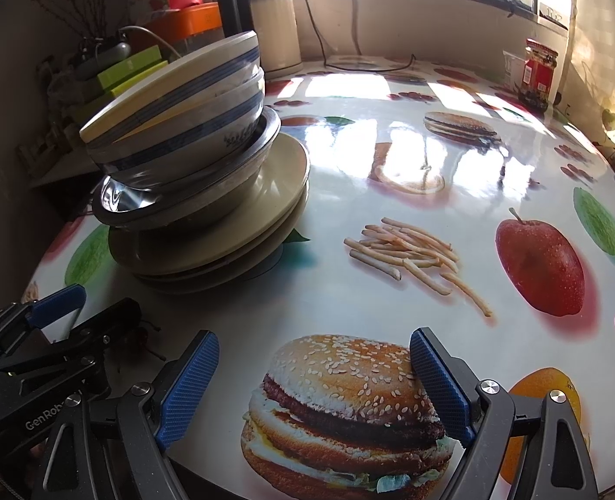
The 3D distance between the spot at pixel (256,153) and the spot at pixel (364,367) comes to eleven centimetres.
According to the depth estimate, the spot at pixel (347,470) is eight centimetres from the camera.
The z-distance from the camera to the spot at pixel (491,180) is eighteen centimetres.
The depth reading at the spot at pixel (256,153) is twelve centimetres.
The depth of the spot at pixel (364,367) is eleven centimetres.
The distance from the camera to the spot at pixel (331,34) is fifty-one centimetres.
